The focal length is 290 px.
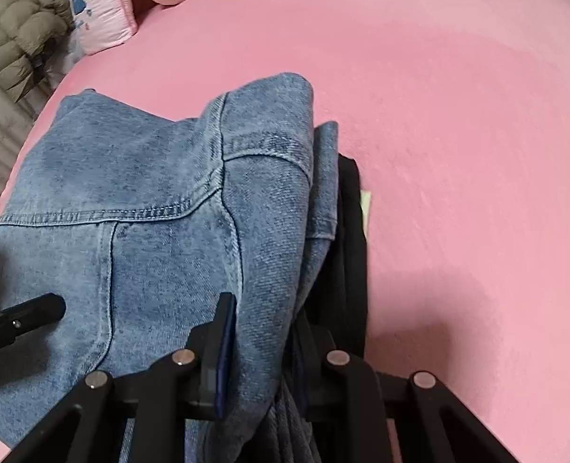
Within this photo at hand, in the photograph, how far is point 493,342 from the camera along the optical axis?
130 mm

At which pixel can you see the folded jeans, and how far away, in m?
(146, 233), 0.145 m

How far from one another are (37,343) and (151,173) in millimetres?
138

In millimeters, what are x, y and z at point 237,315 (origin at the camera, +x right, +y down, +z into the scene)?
(-17, 31, 104)

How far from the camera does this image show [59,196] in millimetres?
158

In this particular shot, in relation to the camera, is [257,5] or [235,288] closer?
[235,288]

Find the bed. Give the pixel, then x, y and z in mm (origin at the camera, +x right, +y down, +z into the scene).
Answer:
[470,115], at (164, -99, 199)

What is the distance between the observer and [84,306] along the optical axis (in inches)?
5.35

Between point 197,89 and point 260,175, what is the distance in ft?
0.915

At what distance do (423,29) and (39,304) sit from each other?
0.466 meters

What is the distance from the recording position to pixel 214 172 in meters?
0.136

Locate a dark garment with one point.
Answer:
(350,251)

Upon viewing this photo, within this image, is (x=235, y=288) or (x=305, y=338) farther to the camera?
(x=235, y=288)

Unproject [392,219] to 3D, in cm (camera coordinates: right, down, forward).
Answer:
(7.2, -0.8, 18.3)

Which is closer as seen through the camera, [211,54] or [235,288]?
[235,288]

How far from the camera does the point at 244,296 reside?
10.6 centimetres

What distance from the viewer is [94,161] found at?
169mm

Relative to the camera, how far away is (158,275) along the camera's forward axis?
13.7cm

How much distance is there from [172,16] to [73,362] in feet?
2.609

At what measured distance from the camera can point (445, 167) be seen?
0.614ft
